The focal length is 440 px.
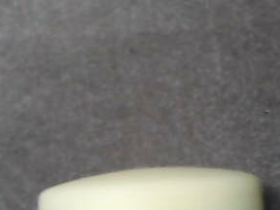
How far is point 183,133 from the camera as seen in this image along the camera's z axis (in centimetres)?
14.7

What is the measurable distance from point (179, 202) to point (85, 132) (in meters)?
0.056

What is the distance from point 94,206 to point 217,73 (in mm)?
73

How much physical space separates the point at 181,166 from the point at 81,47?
0.055m

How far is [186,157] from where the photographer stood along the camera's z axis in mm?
145

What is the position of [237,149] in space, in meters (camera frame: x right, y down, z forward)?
(0.033, 0.015, 0.145)

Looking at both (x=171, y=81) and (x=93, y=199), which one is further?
(x=171, y=81)

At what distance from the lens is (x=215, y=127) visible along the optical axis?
0.148 m

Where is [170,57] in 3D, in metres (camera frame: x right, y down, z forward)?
(0.011, -0.017, 0.155)

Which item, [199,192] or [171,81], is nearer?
[199,192]

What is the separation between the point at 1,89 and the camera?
0.151 m

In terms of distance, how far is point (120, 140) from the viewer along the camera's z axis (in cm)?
14.6

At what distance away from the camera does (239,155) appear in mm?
145

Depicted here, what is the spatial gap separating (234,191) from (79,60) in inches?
2.96

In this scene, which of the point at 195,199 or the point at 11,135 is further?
the point at 11,135

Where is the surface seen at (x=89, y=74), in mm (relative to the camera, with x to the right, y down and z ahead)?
(-18, -10, 153)

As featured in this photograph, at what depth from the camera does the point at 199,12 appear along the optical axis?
0.160 meters

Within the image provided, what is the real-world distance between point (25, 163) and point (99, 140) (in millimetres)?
25

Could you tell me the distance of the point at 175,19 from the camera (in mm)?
159

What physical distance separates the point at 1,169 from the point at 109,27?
0.061 meters

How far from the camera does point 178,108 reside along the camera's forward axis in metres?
0.149
